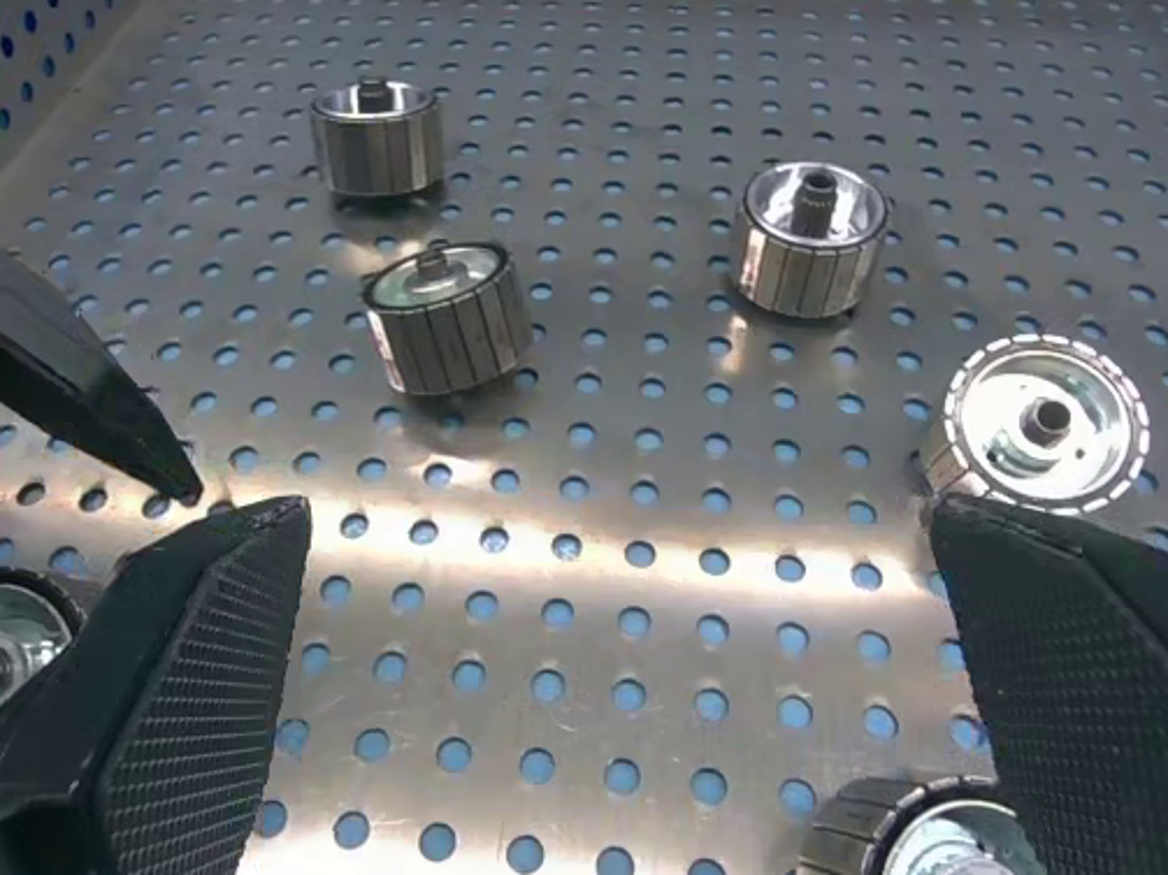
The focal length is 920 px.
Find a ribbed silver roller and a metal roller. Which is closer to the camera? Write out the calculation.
Ribbed silver roller: at (449, 323), depth ≈ 21.4 cm
Metal roller: at (377, 131), depth ≈ 27.0 cm
Depths: 21.4 < 27.0
Answer: ribbed silver roller
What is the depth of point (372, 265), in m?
0.277
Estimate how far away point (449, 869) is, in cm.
16.9
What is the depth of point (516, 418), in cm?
23.7
